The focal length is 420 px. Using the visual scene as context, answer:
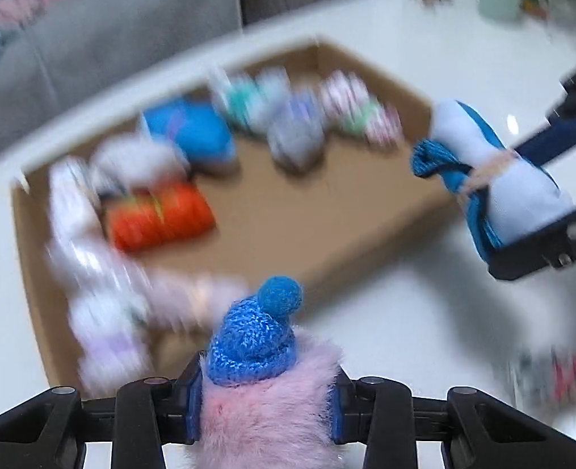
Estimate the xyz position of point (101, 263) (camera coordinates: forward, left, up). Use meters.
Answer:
(0.242, 0.111, -0.015)

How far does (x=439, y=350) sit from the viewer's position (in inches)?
9.29

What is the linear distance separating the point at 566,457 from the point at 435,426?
3.5 centimetres

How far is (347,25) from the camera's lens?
0.485 metres

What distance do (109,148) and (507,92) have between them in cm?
37.4

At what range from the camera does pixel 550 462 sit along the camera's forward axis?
0.062 meters

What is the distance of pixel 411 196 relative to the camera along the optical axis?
0.304 meters

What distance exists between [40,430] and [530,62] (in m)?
0.551

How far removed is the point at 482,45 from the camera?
17.64 inches

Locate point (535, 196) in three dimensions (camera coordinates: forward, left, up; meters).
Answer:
(0.168, -0.109, 0.020)

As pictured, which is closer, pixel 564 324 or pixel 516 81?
pixel 564 324

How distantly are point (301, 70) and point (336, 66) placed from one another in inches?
1.64

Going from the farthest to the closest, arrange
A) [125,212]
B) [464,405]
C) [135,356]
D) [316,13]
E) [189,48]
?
[189,48], [316,13], [125,212], [135,356], [464,405]

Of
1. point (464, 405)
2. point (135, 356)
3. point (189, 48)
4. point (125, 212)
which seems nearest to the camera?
point (464, 405)

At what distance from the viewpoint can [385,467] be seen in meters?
0.067

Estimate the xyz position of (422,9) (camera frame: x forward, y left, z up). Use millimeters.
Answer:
(512, -183, 311)

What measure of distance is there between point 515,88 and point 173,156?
34.7 cm

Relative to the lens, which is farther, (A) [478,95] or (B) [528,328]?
(A) [478,95]

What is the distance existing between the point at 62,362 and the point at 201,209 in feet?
0.440

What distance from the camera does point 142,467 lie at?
0.065m

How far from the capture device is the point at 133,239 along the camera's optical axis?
0.915 ft

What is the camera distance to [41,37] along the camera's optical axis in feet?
2.566
